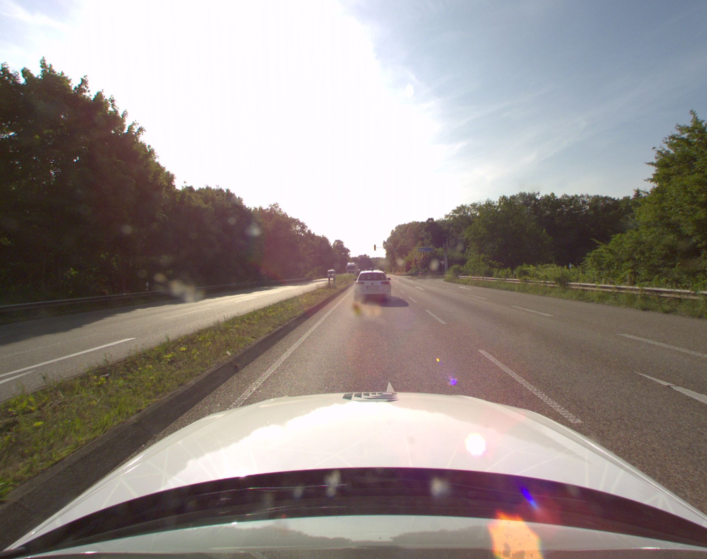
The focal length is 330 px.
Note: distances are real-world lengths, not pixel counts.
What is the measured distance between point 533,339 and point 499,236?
42614 mm

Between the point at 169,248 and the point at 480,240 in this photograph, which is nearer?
the point at 169,248

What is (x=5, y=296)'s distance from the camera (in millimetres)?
17119

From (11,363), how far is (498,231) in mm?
44886

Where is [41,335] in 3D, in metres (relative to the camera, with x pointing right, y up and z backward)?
(-8.90, -1.56, -9.88)

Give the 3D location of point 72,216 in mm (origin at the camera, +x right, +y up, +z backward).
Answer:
(-16745, 3757, -20267)

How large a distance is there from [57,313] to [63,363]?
14343 mm

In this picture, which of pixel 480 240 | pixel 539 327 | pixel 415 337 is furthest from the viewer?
pixel 480 240

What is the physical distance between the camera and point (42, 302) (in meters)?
18.6

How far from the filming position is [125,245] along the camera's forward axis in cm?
2553

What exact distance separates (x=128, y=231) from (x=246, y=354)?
20449mm

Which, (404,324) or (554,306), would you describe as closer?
(404,324)

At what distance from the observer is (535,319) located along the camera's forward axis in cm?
976

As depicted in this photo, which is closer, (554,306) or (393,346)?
(393,346)

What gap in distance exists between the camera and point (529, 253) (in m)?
42.4

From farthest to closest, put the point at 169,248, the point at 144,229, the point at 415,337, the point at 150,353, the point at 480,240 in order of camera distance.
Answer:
the point at 480,240 > the point at 169,248 > the point at 144,229 > the point at 415,337 > the point at 150,353

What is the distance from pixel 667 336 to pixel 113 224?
2806 centimetres

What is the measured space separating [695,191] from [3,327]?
85.0 feet

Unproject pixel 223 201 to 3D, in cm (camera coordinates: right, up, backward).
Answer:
(-1616, 965, -4172)

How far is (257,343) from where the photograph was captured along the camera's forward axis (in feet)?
21.0

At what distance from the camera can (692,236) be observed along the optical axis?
12430 millimetres

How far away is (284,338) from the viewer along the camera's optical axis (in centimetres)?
746

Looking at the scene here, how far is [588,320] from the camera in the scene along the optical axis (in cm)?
945
